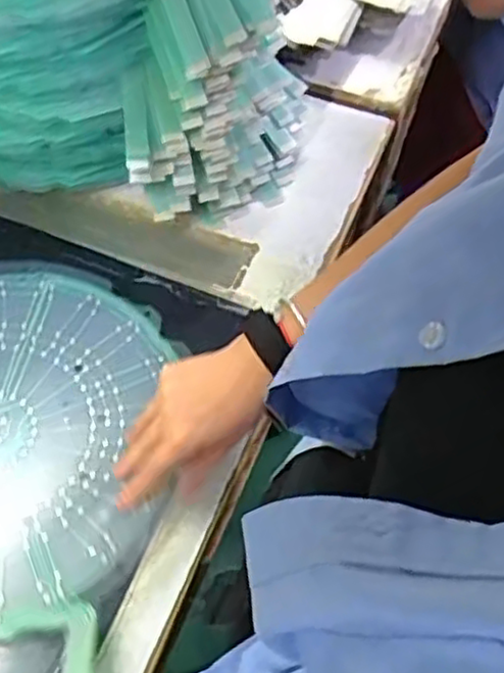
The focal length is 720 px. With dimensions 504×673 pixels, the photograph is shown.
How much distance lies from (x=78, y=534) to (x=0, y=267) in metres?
0.301

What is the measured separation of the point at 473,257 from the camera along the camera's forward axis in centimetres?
30.1

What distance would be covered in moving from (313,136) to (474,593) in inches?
27.22

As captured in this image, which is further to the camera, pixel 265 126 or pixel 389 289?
pixel 265 126

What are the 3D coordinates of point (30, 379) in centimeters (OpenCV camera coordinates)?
(-20.6, 4.0, 64.1)

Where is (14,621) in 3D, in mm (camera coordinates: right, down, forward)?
(-177, 213, 506)

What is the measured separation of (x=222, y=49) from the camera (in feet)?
2.147

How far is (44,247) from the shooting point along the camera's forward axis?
733mm

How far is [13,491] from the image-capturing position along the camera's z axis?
576 mm

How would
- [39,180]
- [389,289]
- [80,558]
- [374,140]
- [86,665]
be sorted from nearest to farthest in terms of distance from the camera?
[389,289] < [86,665] < [80,558] < [39,180] < [374,140]

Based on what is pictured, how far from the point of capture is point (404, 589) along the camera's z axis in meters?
0.223

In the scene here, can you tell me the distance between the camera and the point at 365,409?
42.0 centimetres

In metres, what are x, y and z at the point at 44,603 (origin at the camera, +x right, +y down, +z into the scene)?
(-0.156, 0.201, 0.515)

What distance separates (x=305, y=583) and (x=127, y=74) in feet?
1.847

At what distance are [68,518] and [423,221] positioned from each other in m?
0.375

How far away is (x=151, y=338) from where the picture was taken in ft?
2.223

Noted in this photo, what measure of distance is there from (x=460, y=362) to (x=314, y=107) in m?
0.626

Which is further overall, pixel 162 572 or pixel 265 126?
pixel 265 126

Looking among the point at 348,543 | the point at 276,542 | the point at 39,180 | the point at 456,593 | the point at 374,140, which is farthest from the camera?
the point at 374,140

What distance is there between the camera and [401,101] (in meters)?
0.871

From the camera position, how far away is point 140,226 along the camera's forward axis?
2.492ft

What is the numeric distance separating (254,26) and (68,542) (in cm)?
48.0

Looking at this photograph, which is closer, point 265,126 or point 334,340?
point 334,340
